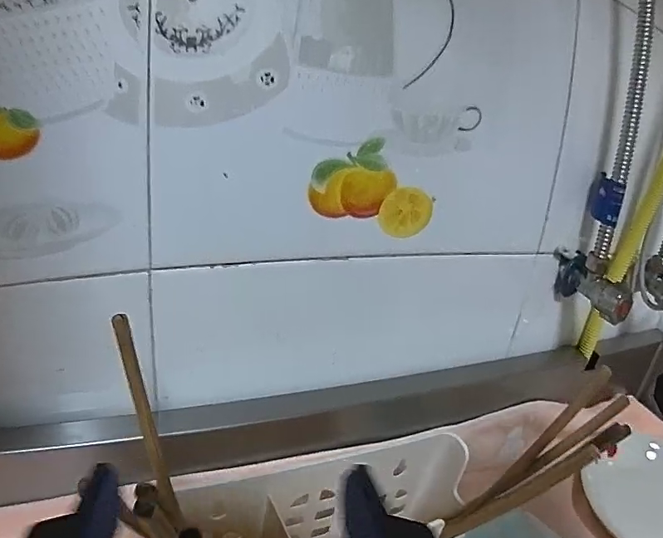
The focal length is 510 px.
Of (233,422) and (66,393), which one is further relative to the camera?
(233,422)

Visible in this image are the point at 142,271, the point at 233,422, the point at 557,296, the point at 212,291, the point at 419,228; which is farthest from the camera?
the point at 557,296

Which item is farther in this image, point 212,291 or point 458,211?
point 458,211

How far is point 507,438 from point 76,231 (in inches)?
17.08

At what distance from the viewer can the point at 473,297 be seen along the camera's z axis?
42.6 cm

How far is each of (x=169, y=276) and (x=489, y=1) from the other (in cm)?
29.5

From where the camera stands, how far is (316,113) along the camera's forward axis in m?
0.30

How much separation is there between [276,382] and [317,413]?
3.9 centimetres

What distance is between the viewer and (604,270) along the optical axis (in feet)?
1.42

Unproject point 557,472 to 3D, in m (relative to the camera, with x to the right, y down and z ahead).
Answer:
(0.132, 0.107, 0.252)

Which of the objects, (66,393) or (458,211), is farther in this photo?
(458,211)

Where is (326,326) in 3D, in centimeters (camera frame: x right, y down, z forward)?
(-0.4, 4.2, 37.2)

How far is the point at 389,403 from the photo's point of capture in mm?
399

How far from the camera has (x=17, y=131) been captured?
231 millimetres

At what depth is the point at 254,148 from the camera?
29.6cm

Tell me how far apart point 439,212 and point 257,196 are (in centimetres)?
14.0

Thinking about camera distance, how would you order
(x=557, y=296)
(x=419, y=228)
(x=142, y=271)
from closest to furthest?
(x=142, y=271), (x=419, y=228), (x=557, y=296)

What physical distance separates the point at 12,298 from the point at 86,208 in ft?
0.24

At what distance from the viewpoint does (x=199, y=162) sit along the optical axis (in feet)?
0.94

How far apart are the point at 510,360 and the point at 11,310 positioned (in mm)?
432

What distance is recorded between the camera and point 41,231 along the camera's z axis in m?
0.26

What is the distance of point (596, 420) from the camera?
0.809 ft

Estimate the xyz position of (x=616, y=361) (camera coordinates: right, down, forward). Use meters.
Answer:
(0.350, 0.095, 0.545)
